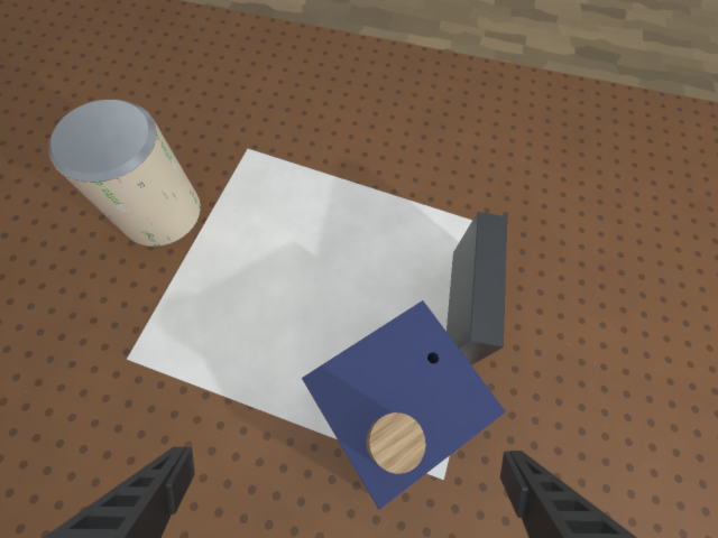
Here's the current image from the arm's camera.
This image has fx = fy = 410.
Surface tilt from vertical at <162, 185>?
0°
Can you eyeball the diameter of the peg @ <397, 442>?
0.032m
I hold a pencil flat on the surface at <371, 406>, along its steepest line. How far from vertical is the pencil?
90°
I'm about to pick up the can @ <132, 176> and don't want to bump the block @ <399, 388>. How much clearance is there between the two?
0.182m
